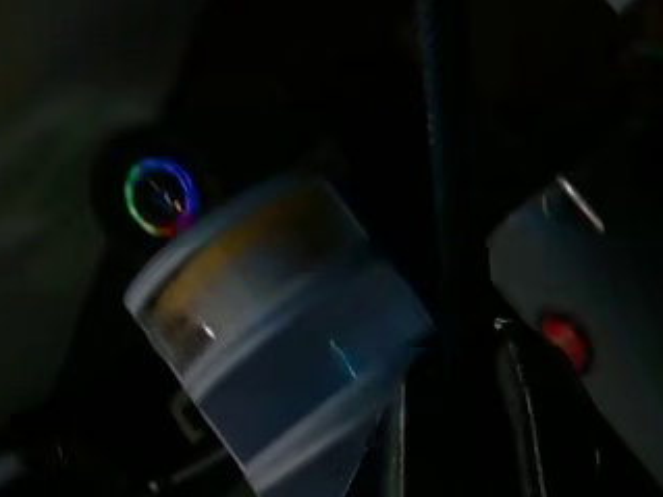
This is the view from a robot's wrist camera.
- the spot at [632, 379] depth value: 49.1 cm
- depth at the spot at [298, 221]: 68.9 cm
- the spot at [181, 367] depth from viewpoint: 69.4 cm
- camera-to-spot at [11, 53] distance: 65.1 cm
